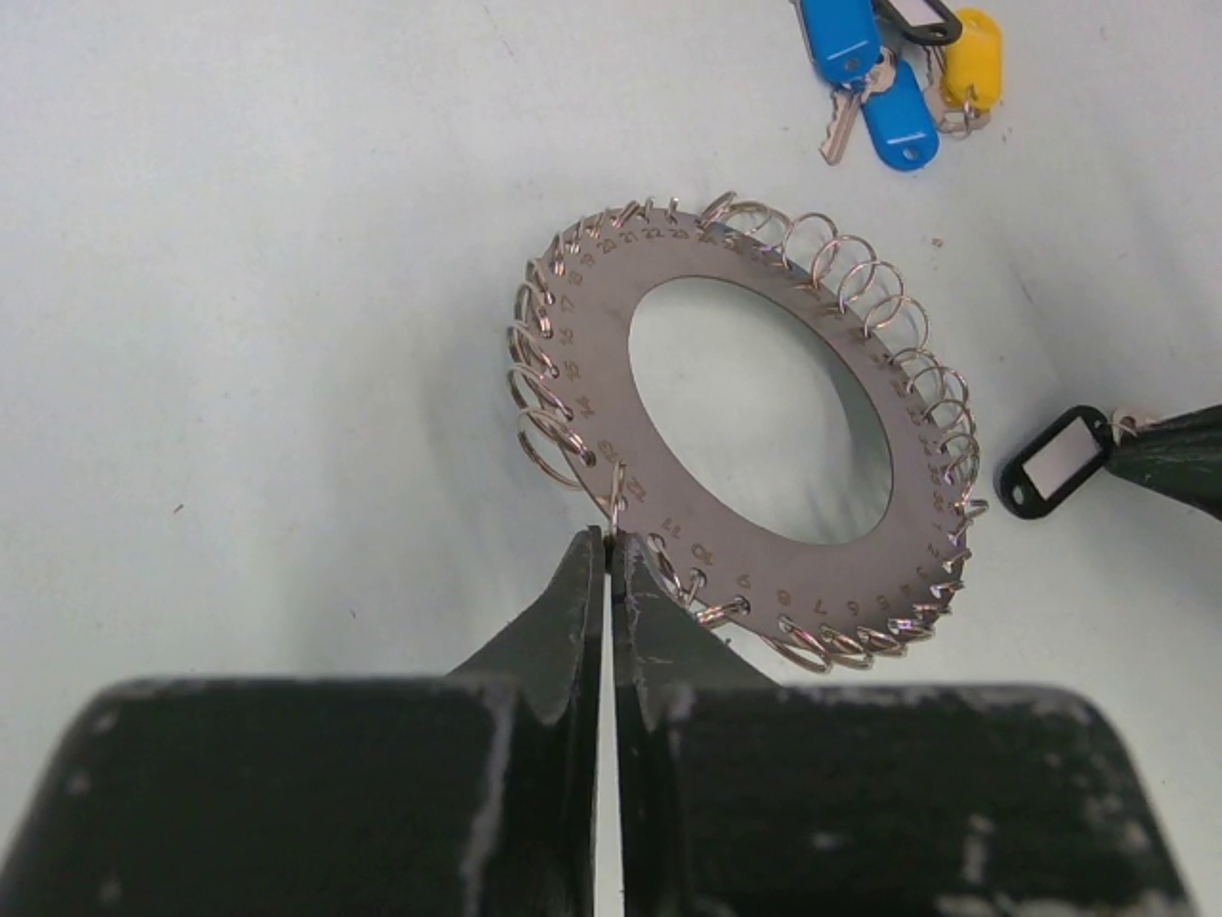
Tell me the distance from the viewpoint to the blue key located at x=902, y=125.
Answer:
Somewhere near 0.264 m.
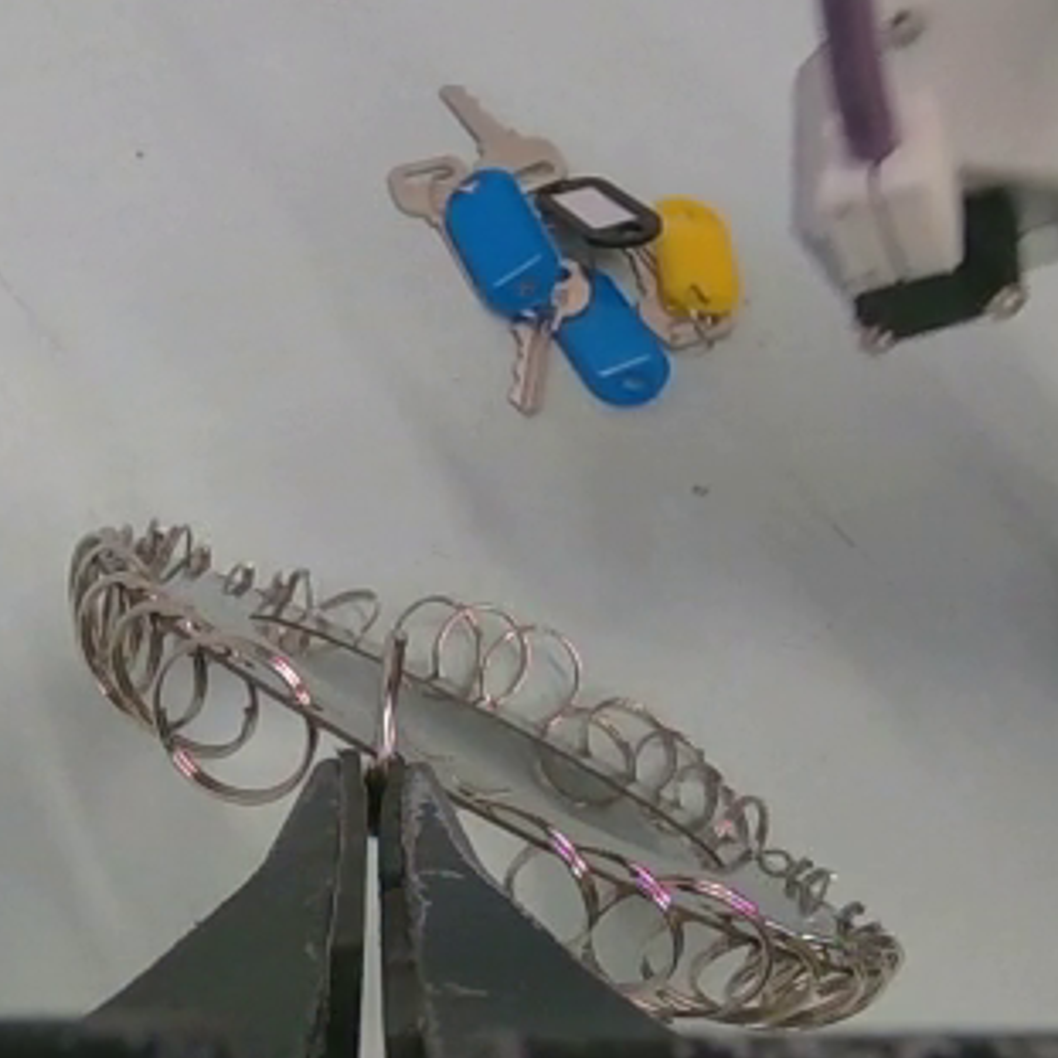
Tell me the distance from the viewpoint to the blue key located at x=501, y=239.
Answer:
Somewhere near 0.354 m.
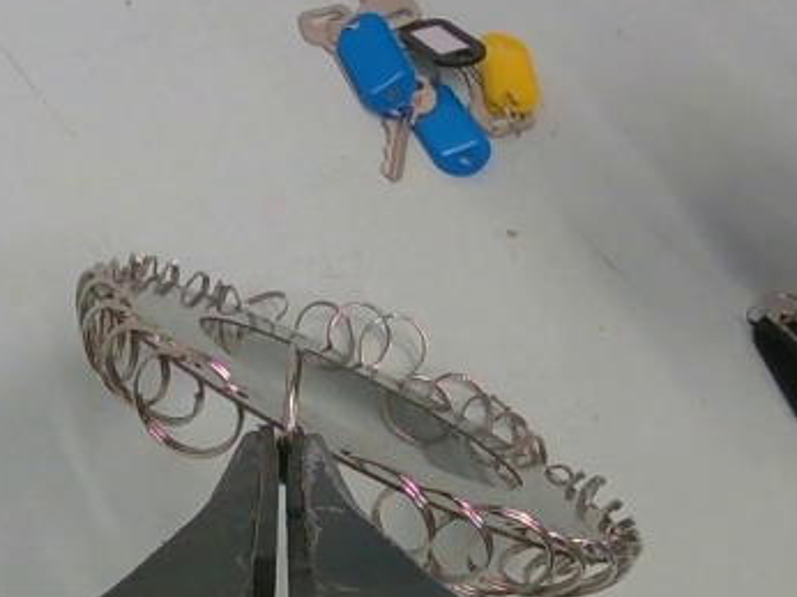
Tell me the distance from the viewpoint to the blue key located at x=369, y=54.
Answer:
Somewhere near 0.349 m.
